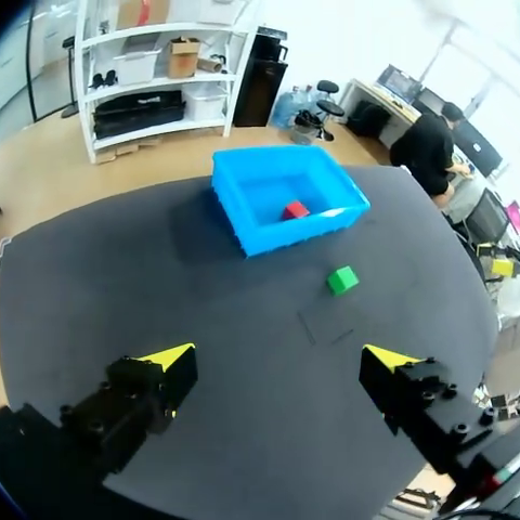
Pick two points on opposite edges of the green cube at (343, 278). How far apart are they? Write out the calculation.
True size ≈ 4.1 cm
Edges: (331, 287), (353, 272)
Apparent size = √((353 - 331)² + (287 - 272)²) = 27 px
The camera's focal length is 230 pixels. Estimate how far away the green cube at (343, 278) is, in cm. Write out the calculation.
Depth = focal length · true size / apparent size = 230 · 4.1 / 27 = 34.9 cm
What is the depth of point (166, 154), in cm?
135.4
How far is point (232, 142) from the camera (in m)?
1.599
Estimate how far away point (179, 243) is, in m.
0.305
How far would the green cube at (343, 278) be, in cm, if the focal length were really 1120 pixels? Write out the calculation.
Depth = focal length · true size / apparent size = 1120 · 4.1 / 27 = 170.1 cm
